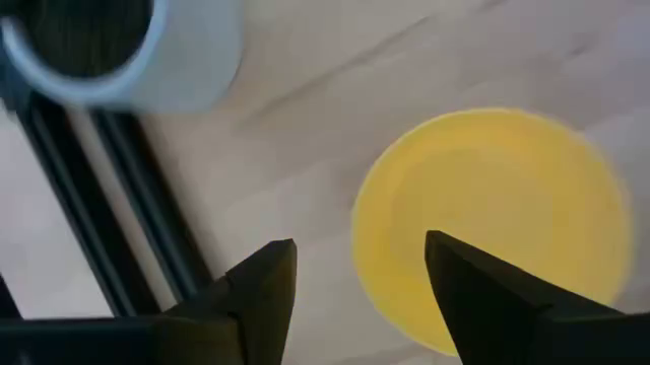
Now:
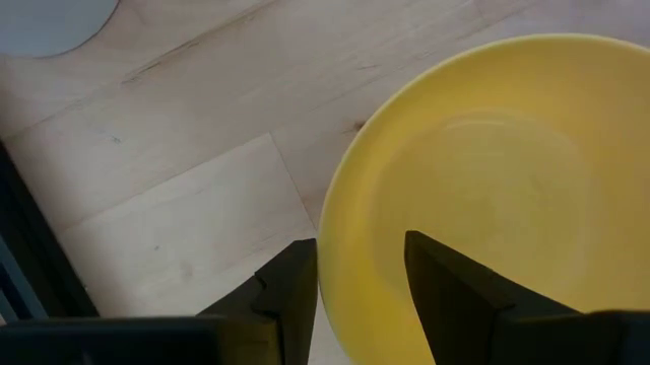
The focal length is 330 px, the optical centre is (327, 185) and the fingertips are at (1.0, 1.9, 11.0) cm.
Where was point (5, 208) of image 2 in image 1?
[161, 204]
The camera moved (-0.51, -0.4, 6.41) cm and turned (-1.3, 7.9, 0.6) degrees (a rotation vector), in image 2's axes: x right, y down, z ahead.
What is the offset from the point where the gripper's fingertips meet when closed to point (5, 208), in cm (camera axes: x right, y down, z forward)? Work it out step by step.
Match in image 1: (161, 204)
Lens distortion: small
Corrected for the turn = (161, 204) rotated by (1.3, -7.9, -0.6) degrees = (100, 200)
Parallax in x = 100 - 5 = 95 px
Pixels from centre = 100 - 327 = -227 px
Depth = (focal length * move right - pixels from centre * move ahead) / parallax = (330 * (-0.51) - (-227) * 6.41) / 95 = (-168.3 - (-1455.07)) / 95 = 1286.77 / 95 = 13.5 cm
Right of the camera ~ -13.4 cm
Down from the camera ~ 1.0 cm
From the fingertips = (right, down, depth) - fingertips = (-13.4, 1.0, 13.5) - (1.0, 1.9, 11.0) = (-14.4, -0.9, 2.5) cm
Between the fingers? no
